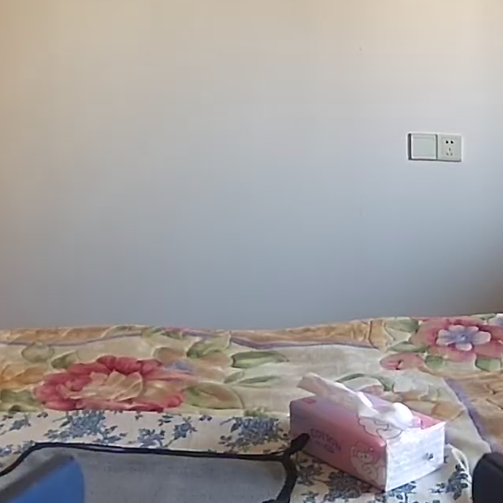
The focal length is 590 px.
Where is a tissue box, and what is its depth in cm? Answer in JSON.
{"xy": [381, 454], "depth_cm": 56.4}
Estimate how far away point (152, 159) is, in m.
1.892
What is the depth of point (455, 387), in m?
0.922
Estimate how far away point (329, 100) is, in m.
1.814
